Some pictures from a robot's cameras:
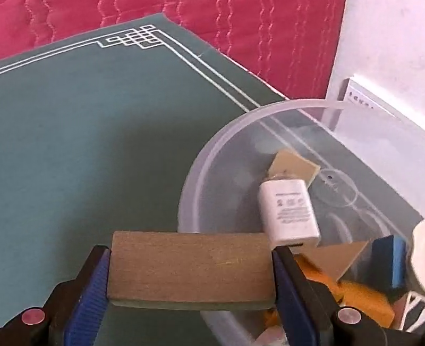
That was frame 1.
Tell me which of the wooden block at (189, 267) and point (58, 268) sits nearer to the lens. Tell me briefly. The wooden block at (189, 267) is nearer.
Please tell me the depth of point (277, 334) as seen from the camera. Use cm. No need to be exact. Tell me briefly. Close to 13 cm.
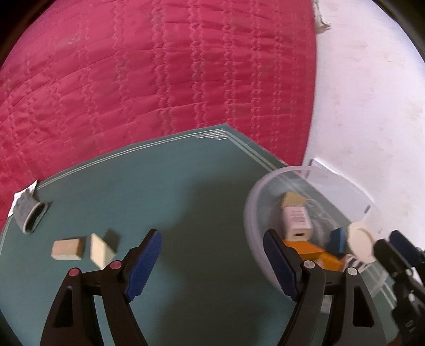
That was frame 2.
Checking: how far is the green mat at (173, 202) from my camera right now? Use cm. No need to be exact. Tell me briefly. Approximately 24 cm.
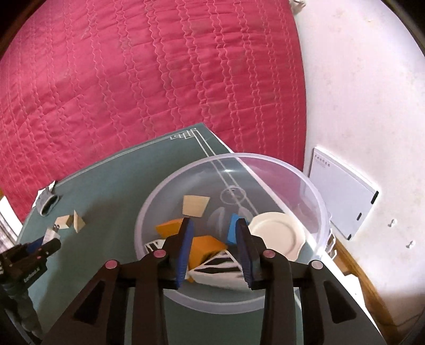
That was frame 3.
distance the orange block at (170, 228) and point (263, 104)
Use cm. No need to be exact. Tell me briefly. About 58 cm.
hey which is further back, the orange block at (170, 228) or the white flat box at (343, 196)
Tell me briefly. The white flat box is deeper.
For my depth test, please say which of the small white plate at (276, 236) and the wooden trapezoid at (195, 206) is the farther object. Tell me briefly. That would be the wooden trapezoid.
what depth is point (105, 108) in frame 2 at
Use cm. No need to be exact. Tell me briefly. It's 32 cm away.
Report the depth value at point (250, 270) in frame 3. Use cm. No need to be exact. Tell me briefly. That's 7 cm.
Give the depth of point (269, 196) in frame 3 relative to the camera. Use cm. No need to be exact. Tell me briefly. It's about 22 cm away.
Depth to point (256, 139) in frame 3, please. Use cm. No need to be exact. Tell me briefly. The depth is 62 cm.
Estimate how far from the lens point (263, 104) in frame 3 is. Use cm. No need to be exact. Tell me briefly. Somewhere near 56 cm.
